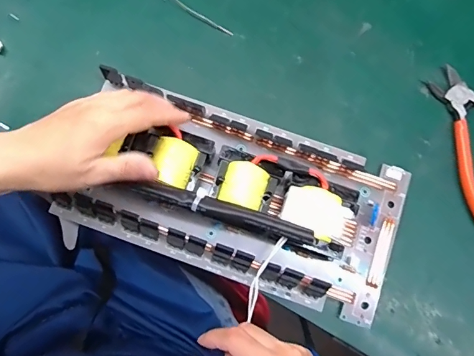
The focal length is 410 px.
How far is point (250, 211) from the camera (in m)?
0.306
